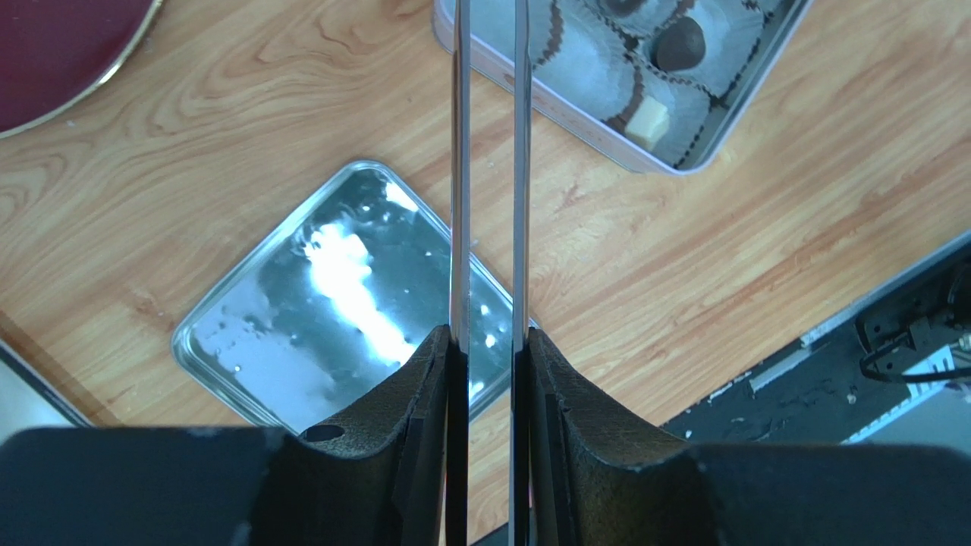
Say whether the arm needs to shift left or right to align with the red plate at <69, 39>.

left

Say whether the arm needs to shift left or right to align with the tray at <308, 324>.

left

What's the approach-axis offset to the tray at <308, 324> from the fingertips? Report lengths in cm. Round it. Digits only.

11

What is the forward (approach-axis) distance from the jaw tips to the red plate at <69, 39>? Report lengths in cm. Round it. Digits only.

19

